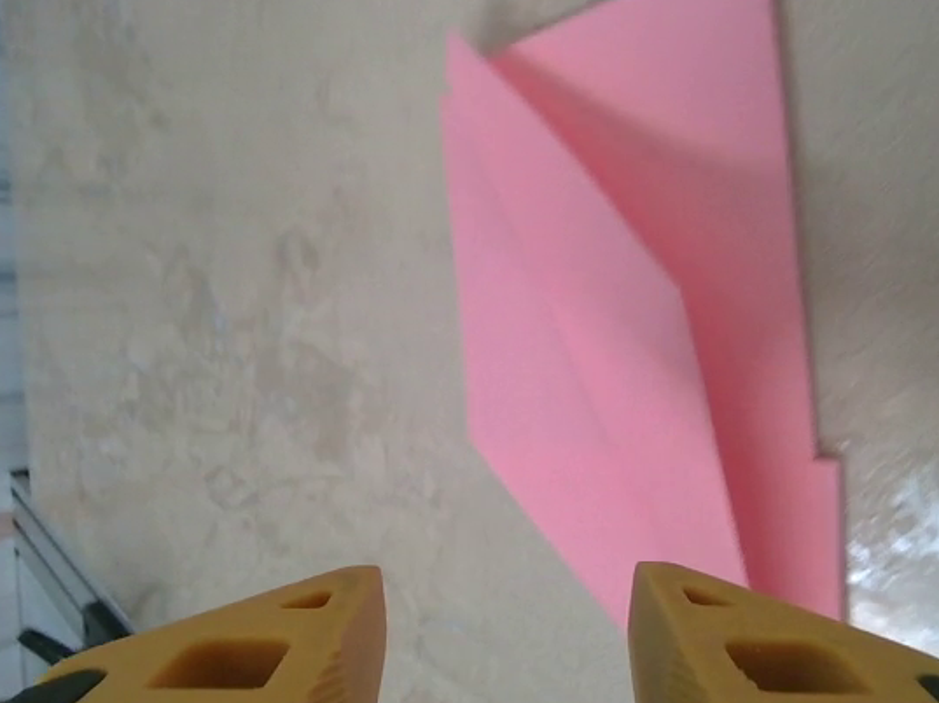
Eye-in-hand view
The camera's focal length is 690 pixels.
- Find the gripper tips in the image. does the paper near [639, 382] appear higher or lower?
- higher
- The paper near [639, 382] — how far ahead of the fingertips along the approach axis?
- about 7.3cm
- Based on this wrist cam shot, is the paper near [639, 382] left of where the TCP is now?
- no
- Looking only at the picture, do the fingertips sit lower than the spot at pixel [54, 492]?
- yes
